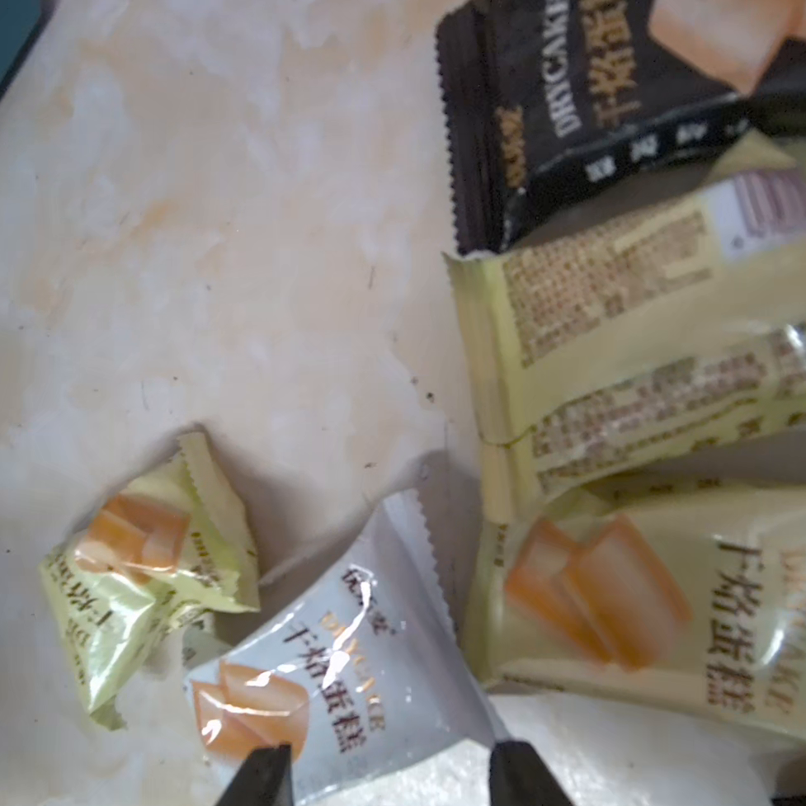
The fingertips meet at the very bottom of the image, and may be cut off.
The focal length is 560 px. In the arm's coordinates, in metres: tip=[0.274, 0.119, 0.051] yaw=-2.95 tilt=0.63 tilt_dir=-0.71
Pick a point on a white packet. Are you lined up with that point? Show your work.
White packet: at (347, 682)
Going straight down, the gripper lands at: (437, 726)
Offset right in the image ≈ -0.021 m
Offset up in the image ≈ 0.006 m
Image right, in the arm's axes = (cos(yaw), sin(yaw)) = (cos(-2.95), sin(-2.95)) = (-0.982, -0.190)
Image up, in the arm's axes = (-sin(yaw), cos(yaw)) = (0.190, -0.982)
Move = offset right · image right + offset up · image up = -0.021 · (-0.982, -0.190) + 0.006 · (0.190, -0.982) = (0.022, -0.002) m
Target = tip + move = (0.274, 0.119) + (0.022, -0.002) = (0.296, 0.117) m
Distance to move = √(0.022² + (-0.002)²) = 0.022 m
Lined up (within 0.02 m)? 0.022 ≥ 0.02, so no
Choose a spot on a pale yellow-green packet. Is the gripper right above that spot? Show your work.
Pale yellow-green packet: at (743, 603)
Going straight down, the gripper lands at: (437, 726)
Offset right in the image ≈ 0.057 m
Offset up in the image ≈ 0.030 m
Image right, in the arm's axes = (cos(yaw), sin(yaw)) = (cos(-2.95), sin(-2.95)) = (-0.982, -0.190)
Image up, in the arm's axes = (-sin(yaw), cos(yaw)) = (0.190, -0.982)
Move = offset right · image right + offset up · image up = 0.057 · (-0.982, -0.190) + 0.030 · (0.190, -0.982) = (-0.050, -0.040) m
Target = tip + move = (0.274, 0.119) + (-0.050, -0.040) = (0.224, 0.079) m
Distance to move = √((-0.050)² + (-0.040)²) = 0.064 m
Lined up (within 0.02 m)? 0.064 ≥ 0.02, so no
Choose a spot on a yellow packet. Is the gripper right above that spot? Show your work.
Yellow packet: at (732, 314)
Going straight down, the gripper lands at: (437, 726)
Offset right in the image ≈ 0.053 m
Offset up in the image ≈ 0.074 m
Image right, in the arm's axes = (cos(yaw), sin(yaw)) = (cos(-2.95), sin(-2.95)) = (-0.982, -0.190)
Image up, in the arm's axes = (-sin(yaw), cos(yaw)) = (0.190, -0.982)
Move = offset right · image right + offset up · image up = 0.053 · (-0.982, -0.190) + 0.074 · (0.190, -0.982) = (-0.038, -0.083) m
Target = tip + move = (0.274, 0.119) + (-0.038, -0.083) = (0.236, 0.036) m
Distance to move = √((-0.038)² + (-0.083)²) = 0.091 m
Lined up (within 0.02 m)? 0.091 ≥ 0.02, so no
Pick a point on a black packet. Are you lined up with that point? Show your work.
Black packet: at (578, 105)
Going straight down, the gripper lands at: (437, 726)
Offset right in the image ≈ 0.030 m
Offset up in the image ≈ 0.115 m
Image right, in the arm's axes = (cos(yaw), sin(yaw)) = (cos(-2.95), sin(-2.95)) = (-0.982, -0.190)
Image up, in the arm's axes = (-sin(yaw), cos(yaw)) = (0.190, -0.982)
Move = offset right · image right + offset up · image up = 0.030 · (-0.982, -0.190) + 0.115 · (0.190, -0.982) = (-0.008, -0.119) m
Target = tip + move = (0.274, 0.119) + (-0.008, -0.119) = (0.266, 0.000) m
Distance to move = √((-0.008)² + (-0.119)²) = 0.119 m
Lined up (within 0.02 m)? 0.119 ≥ 0.02, so no
